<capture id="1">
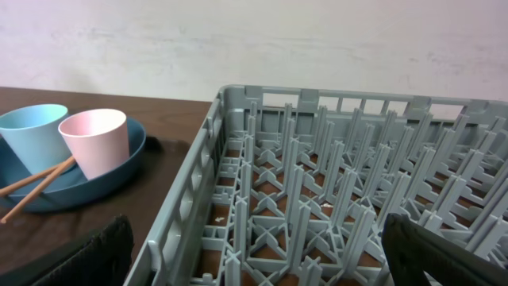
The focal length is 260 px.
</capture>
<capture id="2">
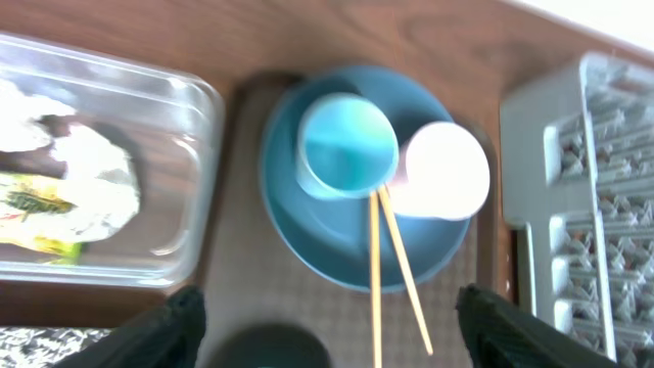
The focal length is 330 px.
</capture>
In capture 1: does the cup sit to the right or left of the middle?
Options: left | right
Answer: left
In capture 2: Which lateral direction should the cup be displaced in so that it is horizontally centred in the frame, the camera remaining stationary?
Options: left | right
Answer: left
